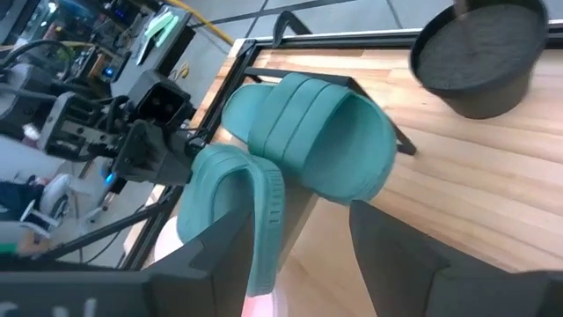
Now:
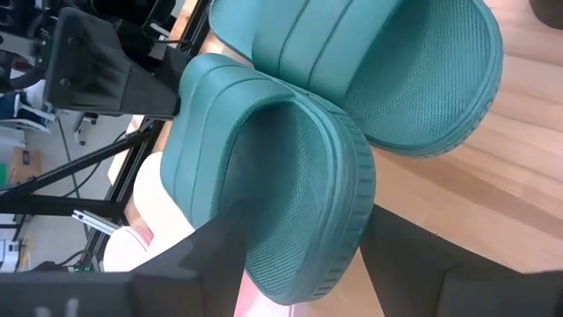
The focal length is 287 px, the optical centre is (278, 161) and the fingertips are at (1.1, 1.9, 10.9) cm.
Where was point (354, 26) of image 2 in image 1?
[308, 127]
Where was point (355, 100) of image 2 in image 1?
[313, 171]
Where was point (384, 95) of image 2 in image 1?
[330, 167]
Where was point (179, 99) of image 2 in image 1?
[192, 173]
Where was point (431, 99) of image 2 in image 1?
[356, 166]
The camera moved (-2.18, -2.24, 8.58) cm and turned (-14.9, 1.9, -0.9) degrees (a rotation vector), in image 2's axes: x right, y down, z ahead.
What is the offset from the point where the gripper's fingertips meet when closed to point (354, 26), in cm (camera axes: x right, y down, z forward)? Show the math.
Same point in image 1: (308, 127)
Lens distortion: small
With the camera's turn undone = (308, 127) rotated by (14.9, -1.9, 0.9) degrees = (301, 48)
Shift in x = 301 - 354 = -53 px
Pixels from centre = 301 - 278 = 23 px
Depth = (focal length · move right - pixels from centre · move ahead) / shift = (287 · (-2.18) - 23 · 8.58) / (-53) = (-625.66 - 197.34) / (-53) = -823 / (-53) = 15.5 cm
Right of the camera = (x - centre x) · depth / focal length = (354 - 278) · 15.5 / 287 = 4.1 cm
Down from the camera = (y - centre y) · depth / focal length = (26 - 161) · 15.5 / 287 = -7.3 cm
From the fingertips = (right, down, depth) - fingertips = (4.1, -7.3, 15.5) - (1.1, 1.9, 10.9) = (3.0, -9.2, 4.6) cm
Is that point where the fingertips would close? no
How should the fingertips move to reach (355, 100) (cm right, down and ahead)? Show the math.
Same point in image 1: (313, 171)
Lens distortion: small
With the camera's turn undone = (313, 171) rotated by (14.9, -1.9, 0.9) degrees = (305, 96)
Shift in x = 305 - 355 = -50 px
Pixels from centre = 305 - 278 = 27 px
Depth = (focal length · move right - pixels from centre · move ahead) / shift = (287 · (-2.18) - 27 · 8.58) / (-50) = (-625.66 - 231.66) / (-50) = -857.32 / (-50) = 17.1 cm
Right of the camera = (x - centre x) · depth / focal length = (355 - 278) · 17.1 / 287 = 4.6 cm
Down from the camera = (y - centre y) · depth / focal length = (100 - 161) · 17.1 / 287 = -3.6 cm
From the fingertips = (right, down, depth) - fingertips = (4.6, -3.6, 17.1) - (1.1, 1.9, 10.9) = (3.5, -5.5, 6.2) cm
Is that point where the fingertips would close? no
